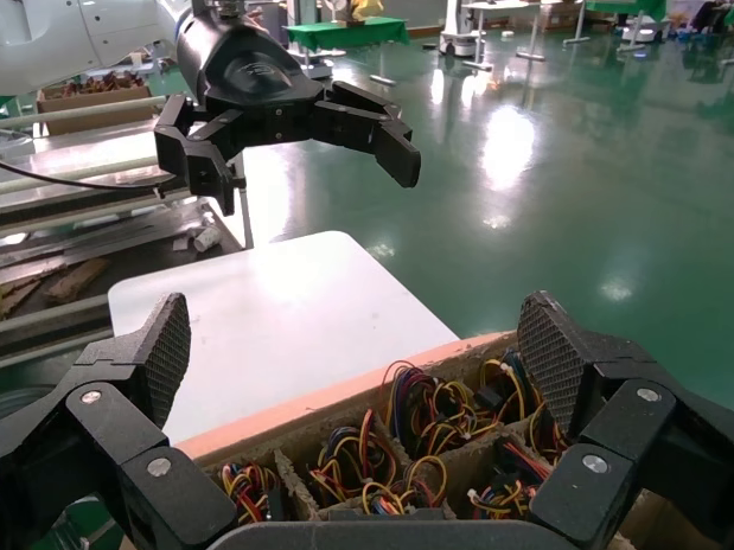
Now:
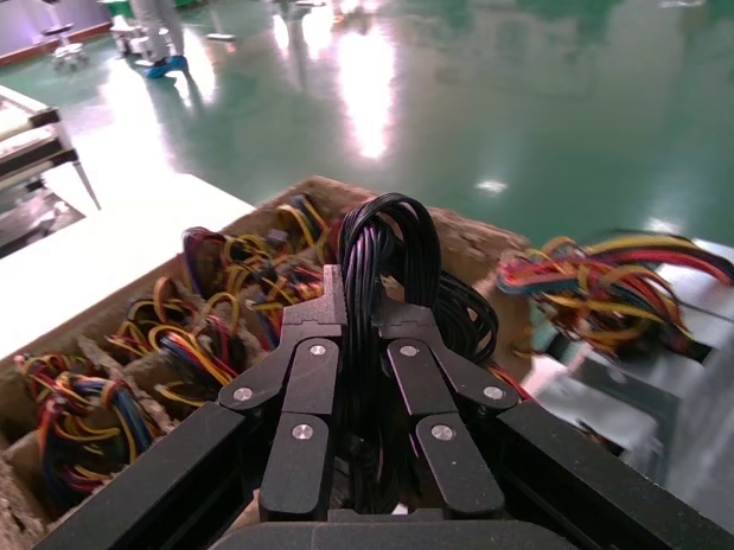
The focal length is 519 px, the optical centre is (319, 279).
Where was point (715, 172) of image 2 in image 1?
out of view
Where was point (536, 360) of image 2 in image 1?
out of view
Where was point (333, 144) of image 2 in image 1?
[470, 214]
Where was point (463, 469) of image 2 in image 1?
on the gripper
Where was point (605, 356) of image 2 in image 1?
out of view
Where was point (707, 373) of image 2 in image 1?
out of view
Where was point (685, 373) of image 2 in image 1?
out of view
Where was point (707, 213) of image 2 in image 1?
out of view
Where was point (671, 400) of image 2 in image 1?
out of view
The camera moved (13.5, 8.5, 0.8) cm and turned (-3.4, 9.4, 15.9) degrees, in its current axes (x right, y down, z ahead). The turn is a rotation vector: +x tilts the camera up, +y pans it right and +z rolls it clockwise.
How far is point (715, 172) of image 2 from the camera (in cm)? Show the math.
Match in image 1: out of view, so can't triangulate
Estimated depth ≈ 212.5 cm
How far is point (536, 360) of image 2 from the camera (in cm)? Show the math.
Match in image 1: out of view, so can't triangulate
Estimated depth ≈ 38.7 cm
